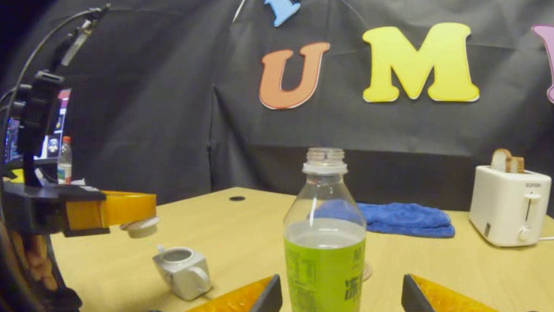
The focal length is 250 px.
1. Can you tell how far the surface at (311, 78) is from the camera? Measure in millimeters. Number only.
854
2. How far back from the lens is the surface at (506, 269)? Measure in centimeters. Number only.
20.6
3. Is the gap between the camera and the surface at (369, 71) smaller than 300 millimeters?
No
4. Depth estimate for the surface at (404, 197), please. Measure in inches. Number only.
24.3
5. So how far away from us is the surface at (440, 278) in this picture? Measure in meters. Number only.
0.237
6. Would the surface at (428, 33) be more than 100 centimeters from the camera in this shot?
No
